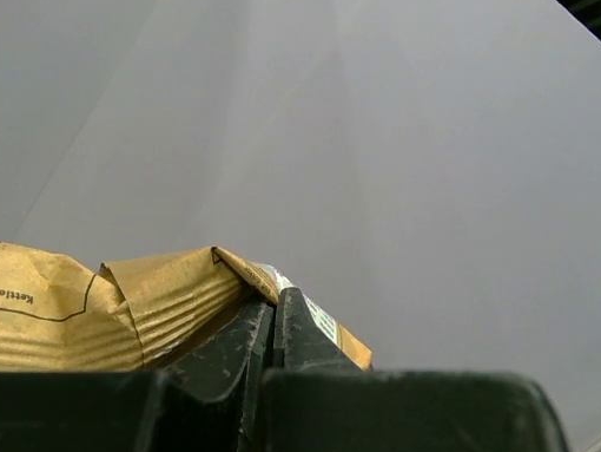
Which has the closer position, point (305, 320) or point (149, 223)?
point (305, 320)

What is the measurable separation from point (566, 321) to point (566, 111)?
0.33 meters

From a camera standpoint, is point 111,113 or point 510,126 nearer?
point 510,126

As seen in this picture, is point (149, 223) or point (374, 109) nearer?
point (374, 109)

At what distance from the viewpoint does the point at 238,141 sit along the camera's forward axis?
0.73 m

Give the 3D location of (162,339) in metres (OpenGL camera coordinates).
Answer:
(-0.041, -0.033, -0.135)

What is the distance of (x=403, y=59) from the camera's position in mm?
675

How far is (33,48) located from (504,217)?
692mm

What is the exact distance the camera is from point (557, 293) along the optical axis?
0.72 meters

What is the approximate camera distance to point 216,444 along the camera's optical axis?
51 mm

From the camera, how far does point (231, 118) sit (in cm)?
72.7

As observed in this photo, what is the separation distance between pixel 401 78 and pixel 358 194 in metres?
0.18

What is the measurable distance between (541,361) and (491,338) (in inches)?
3.64

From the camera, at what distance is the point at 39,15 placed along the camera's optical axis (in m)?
0.56

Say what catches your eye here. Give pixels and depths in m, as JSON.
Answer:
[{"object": "large tan-brown pouch", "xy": [33, 310], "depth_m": 0.138}]

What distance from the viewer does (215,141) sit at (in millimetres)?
740

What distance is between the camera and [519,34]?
0.65 metres

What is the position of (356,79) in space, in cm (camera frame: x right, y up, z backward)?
(8.2, 21.4, -68.9)
